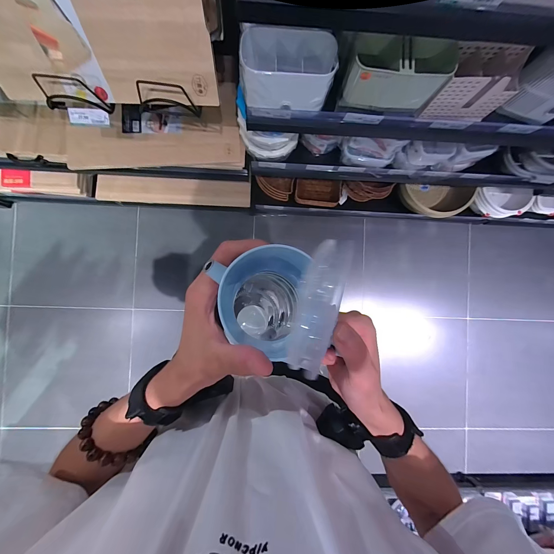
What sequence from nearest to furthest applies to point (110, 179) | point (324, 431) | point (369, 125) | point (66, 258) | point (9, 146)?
point (324, 431)
point (369, 125)
point (9, 146)
point (110, 179)
point (66, 258)

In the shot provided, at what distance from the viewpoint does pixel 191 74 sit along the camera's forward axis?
589 mm

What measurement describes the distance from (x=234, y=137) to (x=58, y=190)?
2.815 feet

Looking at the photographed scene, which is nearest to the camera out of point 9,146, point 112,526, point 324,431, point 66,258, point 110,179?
point 112,526

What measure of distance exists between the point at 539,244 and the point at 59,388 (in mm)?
2695

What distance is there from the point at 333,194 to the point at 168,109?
72.5 cm

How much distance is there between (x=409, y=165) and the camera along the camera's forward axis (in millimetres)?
892

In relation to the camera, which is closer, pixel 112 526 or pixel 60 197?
pixel 112 526

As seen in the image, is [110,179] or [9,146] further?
[110,179]

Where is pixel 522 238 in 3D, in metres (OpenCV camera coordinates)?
(1.416, -0.219, 1.518)

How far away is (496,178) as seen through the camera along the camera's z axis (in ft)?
3.21

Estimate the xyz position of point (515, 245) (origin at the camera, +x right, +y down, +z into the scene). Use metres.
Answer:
(1.403, -0.186, 1.545)

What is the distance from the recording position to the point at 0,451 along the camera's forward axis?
4.148ft

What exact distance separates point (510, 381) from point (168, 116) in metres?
2.07

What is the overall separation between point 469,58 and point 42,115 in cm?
129.0

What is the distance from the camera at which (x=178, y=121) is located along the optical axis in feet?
3.01

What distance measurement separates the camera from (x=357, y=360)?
0.623 ft

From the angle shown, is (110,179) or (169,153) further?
(110,179)

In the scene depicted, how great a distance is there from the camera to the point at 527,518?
127.5 centimetres

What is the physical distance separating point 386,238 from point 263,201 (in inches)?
28.28

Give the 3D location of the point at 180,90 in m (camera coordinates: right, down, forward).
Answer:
(-0.222, -0.428, 0.604)

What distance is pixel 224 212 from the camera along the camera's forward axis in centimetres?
131.4

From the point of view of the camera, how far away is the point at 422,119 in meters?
0.67
